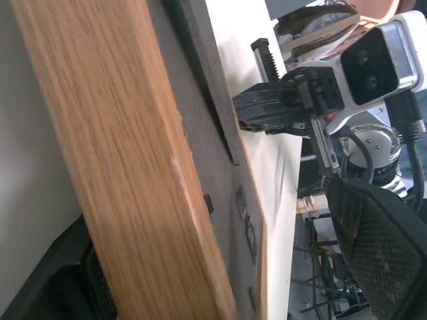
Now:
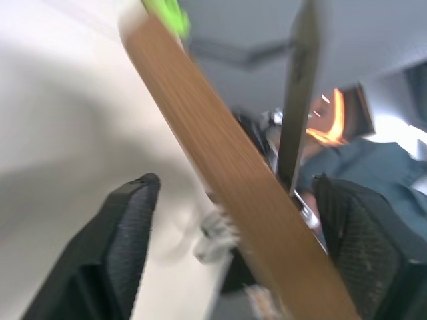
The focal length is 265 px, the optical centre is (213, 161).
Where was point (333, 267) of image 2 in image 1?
on the gripper
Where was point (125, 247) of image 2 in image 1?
on the gripper
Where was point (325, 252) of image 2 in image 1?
on the gripper
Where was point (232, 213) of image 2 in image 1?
moved
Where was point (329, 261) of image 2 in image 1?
on the gripper
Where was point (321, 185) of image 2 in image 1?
on the gripper
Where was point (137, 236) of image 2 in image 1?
on the gripper
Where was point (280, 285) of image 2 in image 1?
moved
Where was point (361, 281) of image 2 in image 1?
on the gripper
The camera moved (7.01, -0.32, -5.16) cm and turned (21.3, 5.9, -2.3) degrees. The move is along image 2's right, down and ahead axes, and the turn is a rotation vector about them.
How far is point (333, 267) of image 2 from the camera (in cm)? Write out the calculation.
Same point in image 1: it moves with the camera, so can't triangulate
Estimated depth ≈ 8.3 cm
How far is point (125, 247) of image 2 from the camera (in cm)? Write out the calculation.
Same point in image 1: it moves with the camera, so can't triangulate
Estimated depth ≈ 6.8 cm
